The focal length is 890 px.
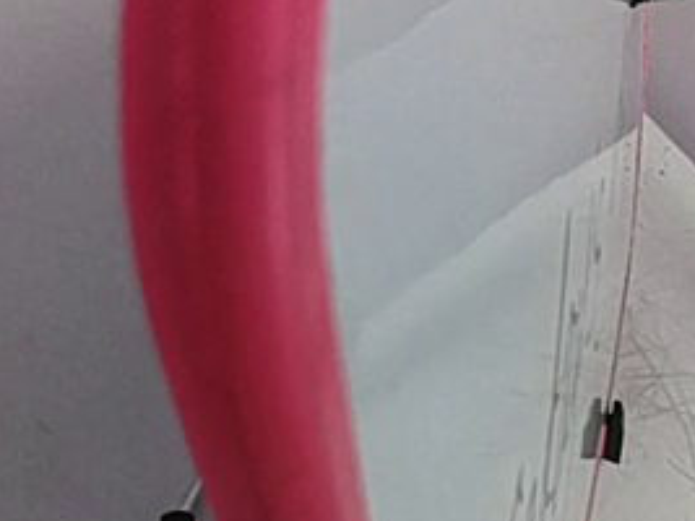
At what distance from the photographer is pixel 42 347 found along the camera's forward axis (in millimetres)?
303

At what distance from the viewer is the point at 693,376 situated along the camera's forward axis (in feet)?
1.675

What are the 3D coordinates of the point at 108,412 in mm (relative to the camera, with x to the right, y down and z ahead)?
(-84, 52, 300)

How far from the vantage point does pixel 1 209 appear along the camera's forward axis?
1.085 ft

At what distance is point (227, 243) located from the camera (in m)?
0.043

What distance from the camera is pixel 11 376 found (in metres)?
0.289

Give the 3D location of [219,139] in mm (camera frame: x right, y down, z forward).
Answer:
(-6, -6, 42)

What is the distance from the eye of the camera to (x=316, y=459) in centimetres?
4.8

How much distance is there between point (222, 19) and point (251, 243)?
0.43 inches

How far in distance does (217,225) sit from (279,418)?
0.036 ft

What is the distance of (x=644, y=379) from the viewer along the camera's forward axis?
477 mm

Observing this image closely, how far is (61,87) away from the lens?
388mm

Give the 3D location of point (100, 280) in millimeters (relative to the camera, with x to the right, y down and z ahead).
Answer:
(-96, 6, 335)

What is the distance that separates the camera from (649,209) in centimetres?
61.6
